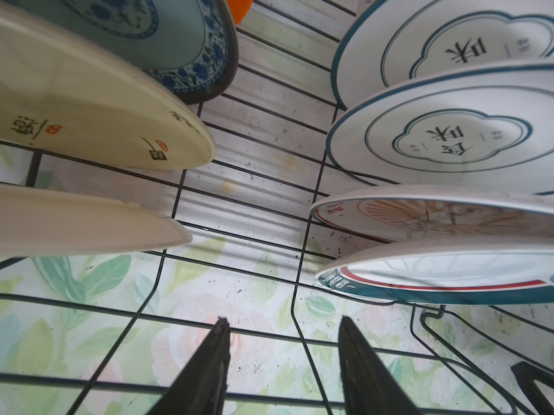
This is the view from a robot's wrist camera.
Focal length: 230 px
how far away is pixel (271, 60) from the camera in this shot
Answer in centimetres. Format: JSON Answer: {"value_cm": 21.9}
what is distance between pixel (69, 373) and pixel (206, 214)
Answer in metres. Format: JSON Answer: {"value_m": 0.166}
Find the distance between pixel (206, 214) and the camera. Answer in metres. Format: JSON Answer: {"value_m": 0.218}
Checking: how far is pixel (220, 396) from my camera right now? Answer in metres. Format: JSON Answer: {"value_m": 0.075}
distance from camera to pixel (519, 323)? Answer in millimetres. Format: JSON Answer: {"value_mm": 301}
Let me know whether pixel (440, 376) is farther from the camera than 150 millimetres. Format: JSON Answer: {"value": true}
